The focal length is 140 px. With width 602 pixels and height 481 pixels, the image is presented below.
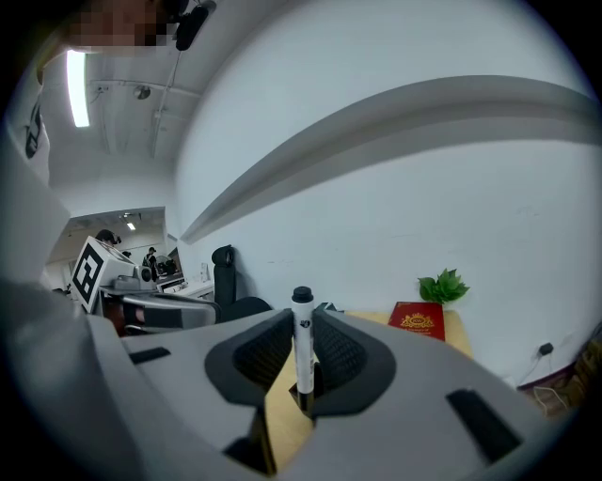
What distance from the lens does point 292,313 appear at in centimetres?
10.2

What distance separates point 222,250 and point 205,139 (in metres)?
1.02

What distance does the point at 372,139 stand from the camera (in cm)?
44.8

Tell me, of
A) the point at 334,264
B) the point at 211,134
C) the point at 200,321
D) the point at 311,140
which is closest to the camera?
the point at 200,321

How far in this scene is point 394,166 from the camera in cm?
42.9

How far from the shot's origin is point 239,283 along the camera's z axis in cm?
121.0

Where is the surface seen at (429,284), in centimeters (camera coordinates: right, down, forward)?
(44.5, 15.7, 39.6)

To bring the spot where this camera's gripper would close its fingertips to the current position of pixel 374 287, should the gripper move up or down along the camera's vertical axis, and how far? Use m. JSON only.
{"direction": "down", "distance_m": 0.142}

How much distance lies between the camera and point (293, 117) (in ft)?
1.46

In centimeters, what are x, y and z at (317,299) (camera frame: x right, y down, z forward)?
(7.1, 31.4, 71.9)

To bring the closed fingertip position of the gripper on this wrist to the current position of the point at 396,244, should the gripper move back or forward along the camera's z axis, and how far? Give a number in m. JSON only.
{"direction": "forward", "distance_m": 0.365}

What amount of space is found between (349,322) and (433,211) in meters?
0.53

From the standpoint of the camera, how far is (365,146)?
47.0 cm

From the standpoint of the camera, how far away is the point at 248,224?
0.97 m

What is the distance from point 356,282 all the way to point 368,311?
148 millimetres

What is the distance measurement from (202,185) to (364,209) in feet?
4.23

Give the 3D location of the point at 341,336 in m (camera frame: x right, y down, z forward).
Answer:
(0.022, 0.055, 0.070)

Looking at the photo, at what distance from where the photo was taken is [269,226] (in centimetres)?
84.5

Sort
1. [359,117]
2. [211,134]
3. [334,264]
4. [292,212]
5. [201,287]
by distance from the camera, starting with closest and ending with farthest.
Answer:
[359,117] < [334,264] < [292,212] < [211,134] < [201,287]

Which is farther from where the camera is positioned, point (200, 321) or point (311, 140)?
point (311, 140)

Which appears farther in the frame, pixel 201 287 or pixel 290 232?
pixel 201 287

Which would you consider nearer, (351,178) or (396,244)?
(396,244)

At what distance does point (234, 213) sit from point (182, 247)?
212.6 centimetres

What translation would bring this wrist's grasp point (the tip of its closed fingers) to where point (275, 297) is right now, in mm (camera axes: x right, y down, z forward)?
(-191, 342, 822)

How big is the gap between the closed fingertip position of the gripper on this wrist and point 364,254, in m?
0.51

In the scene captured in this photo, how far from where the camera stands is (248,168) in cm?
63.3

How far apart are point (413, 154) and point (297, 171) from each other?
1.660ft
